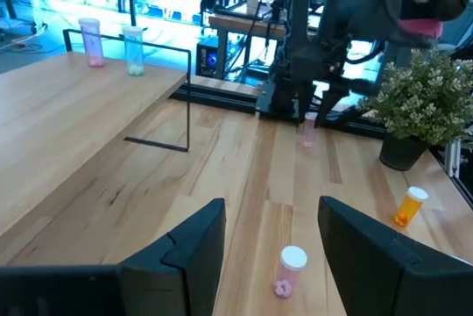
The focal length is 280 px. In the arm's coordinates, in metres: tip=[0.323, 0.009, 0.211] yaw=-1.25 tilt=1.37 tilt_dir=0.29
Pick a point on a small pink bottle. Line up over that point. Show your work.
Small pink bottle: at (293, 255)
Where the gripper would land: below the picture
Error right in the picture ~ 0.062 m
Error up in the picture ~ 0.112 m
Picture right, in the arm's axes = (cos(yaw), sin(yaw)) = (cos(-1.25), sin(-1.25)) = (0.315, -0.949)
Picture up, in the arm's axes = (-sin(yaw), cos(yaw)) = (0.949, 0.315)
Move = error right * picture right + error up * picture up = 0.062 * (0.315, -0.949) + 0.112 * (0.949, 0.315) = (0.126, -0.024) m
New position = tip + move = (0.323, 0.009) + (0.126, -0.024) = (0.449, -0.015) m
Length of the move = sqrt(0.126**2 + (-0.024)**2) = 0.128 m
Lined up already (within 0.02 m)? 0.128 >= 0.02, so no
